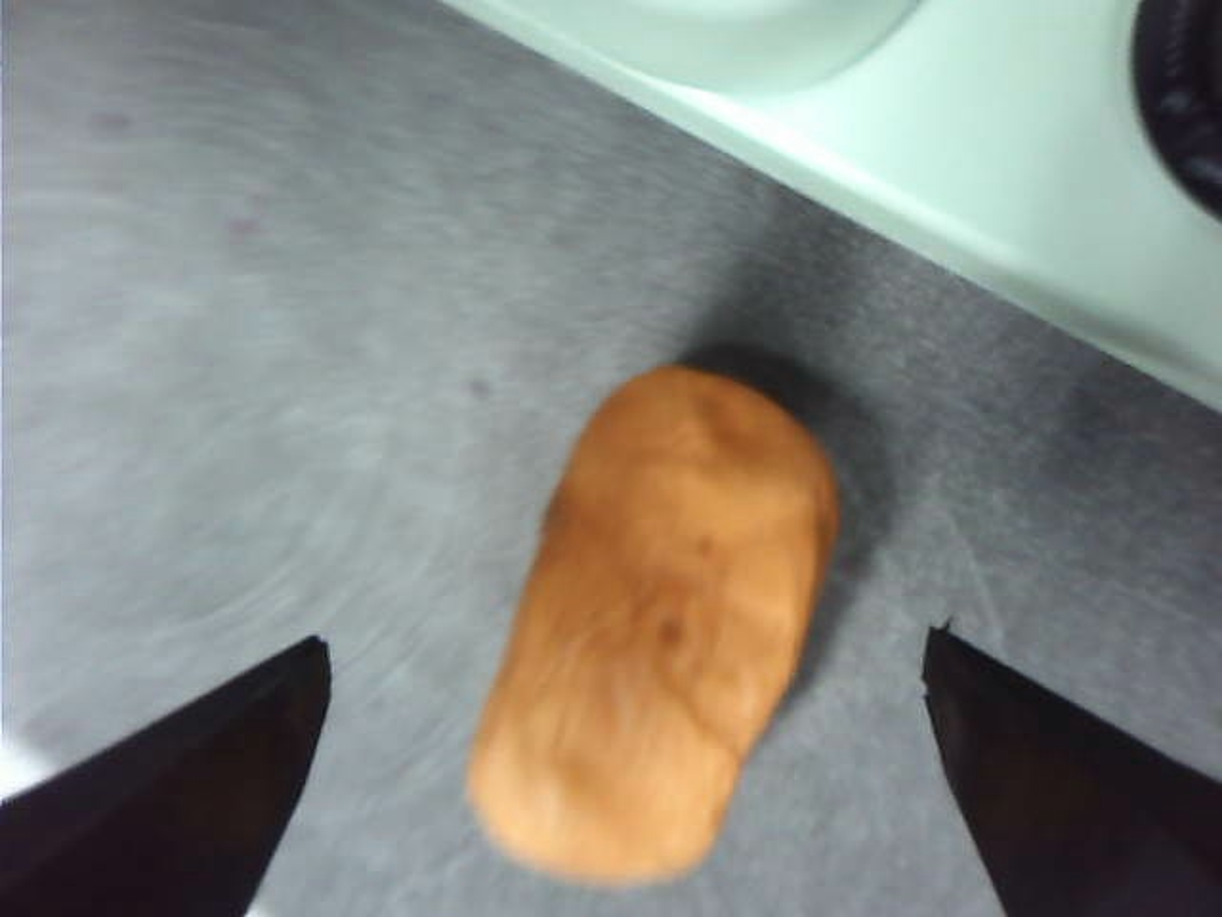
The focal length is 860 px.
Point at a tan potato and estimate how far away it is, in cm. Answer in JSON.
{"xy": [676, 577], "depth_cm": 13.5}
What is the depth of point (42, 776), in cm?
22.1
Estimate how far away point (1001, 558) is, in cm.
17.0
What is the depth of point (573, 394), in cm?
18.4
